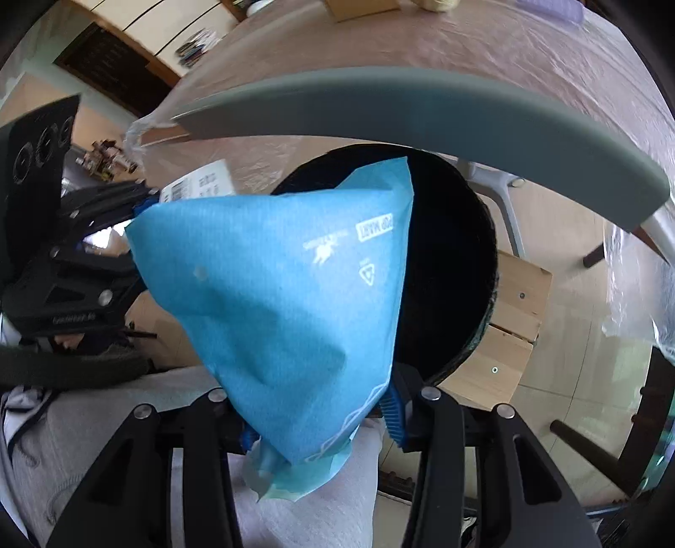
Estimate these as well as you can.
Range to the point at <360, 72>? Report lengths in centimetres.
6.0 cm
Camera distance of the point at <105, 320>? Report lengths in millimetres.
78 mm
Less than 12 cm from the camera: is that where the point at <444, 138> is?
Yes
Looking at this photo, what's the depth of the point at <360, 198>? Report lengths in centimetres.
6.5 cm
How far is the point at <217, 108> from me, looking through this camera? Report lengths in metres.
0.103 m
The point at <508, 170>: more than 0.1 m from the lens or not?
No
